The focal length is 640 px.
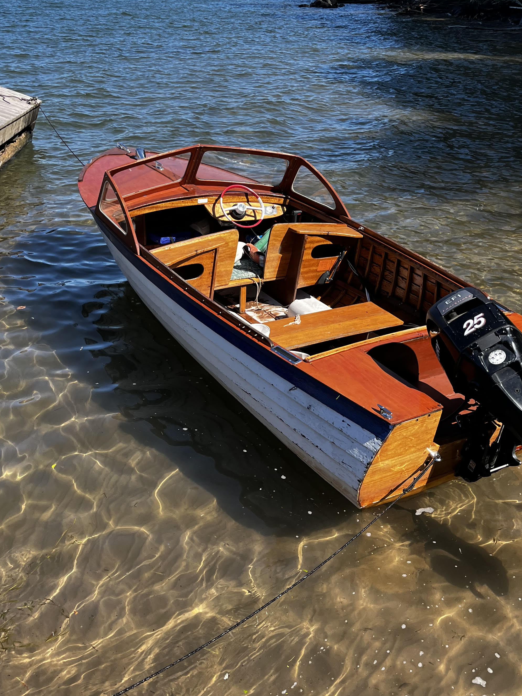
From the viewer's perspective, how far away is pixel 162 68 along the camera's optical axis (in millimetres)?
27741

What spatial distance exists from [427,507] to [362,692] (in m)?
1.80

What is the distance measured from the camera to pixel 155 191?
8590mm

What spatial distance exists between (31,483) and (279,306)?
3536 mm

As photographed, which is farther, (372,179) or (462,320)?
(372,179)

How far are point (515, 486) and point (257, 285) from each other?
148 inches

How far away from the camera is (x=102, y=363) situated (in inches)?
299

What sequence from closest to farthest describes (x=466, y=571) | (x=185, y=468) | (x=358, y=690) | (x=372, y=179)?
(x=358, y=690) → (x=466, y=571) → (x=185, y=468) → (x=372, y=179)

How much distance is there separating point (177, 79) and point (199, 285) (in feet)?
66.3

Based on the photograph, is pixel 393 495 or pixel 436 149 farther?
pixel 436 149

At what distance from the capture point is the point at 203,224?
8969 millimetres

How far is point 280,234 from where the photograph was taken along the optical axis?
7667 millimetres

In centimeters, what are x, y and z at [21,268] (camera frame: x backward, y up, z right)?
(-976, 121, -362)

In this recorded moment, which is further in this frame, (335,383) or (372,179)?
(372,179)

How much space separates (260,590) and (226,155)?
40.6ft

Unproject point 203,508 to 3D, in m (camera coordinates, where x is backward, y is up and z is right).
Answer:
(-5.70, -1.41, -0.50)

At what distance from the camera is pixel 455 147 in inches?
637

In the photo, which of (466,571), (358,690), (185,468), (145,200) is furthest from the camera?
(145,200)

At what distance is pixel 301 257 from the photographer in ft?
25.5

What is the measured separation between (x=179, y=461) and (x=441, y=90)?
838 inches

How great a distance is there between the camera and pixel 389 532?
5.45 m

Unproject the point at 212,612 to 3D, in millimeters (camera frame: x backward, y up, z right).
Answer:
(-4832, -1960, -362)

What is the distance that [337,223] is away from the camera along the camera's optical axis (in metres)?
7.88
